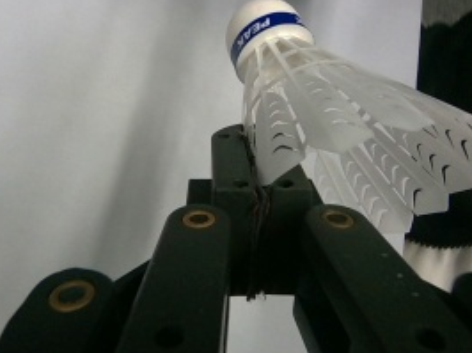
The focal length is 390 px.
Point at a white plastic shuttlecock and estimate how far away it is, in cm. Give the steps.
Location: (401, 148)
Edge pixels: (236, 70), (448, 197)
Apparent size = √((448 − 236)² + (197 − 70)²) = 247 px
Actual size ≈ 5.7 cm
Distance = focal length × actual size / apparent size = 390 × 5.7 / 247 = 9.0 cm
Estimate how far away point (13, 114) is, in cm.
20.4
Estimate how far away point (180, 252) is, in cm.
6.5
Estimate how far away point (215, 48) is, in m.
0.234
